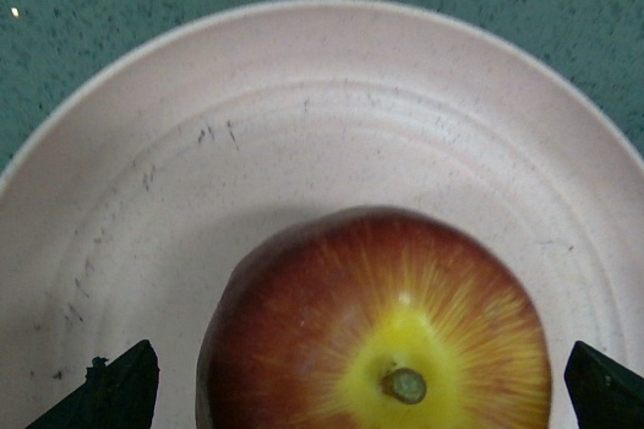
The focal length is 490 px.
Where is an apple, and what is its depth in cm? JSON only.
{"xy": [375, 367], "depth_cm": 8.5}
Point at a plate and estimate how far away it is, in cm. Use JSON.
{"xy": [263, 118], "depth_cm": 15.8}
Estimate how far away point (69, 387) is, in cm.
13.8
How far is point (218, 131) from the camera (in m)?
0.15
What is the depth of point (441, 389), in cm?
8.6
